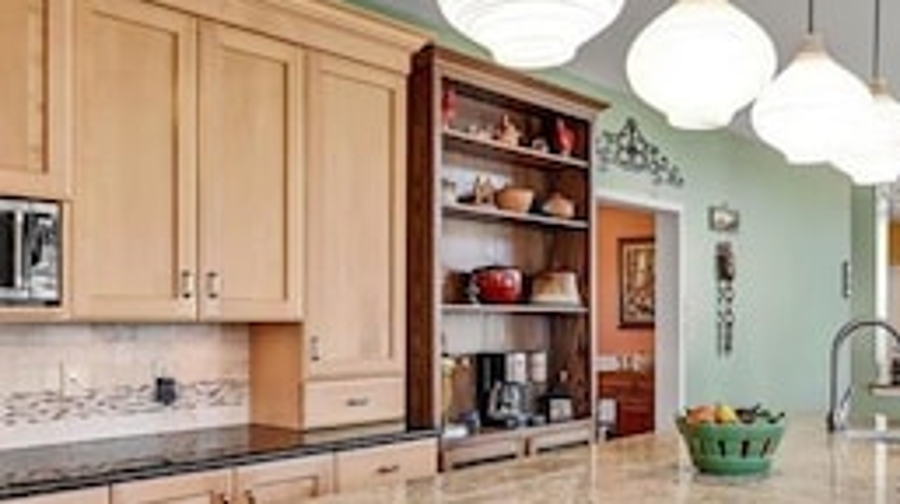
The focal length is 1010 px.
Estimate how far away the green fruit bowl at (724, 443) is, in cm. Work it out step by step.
Endpoints: (680, 435), (784, 432)
Real size ~ 24.2 cm
Size in pixels = sqrt((784 - 680)**2 + (435 - 432)**2) = 104 px
Distance from the camera = focal length * real size / size in pixels = 1010 * 24.2 / 104 = 235.0 cm
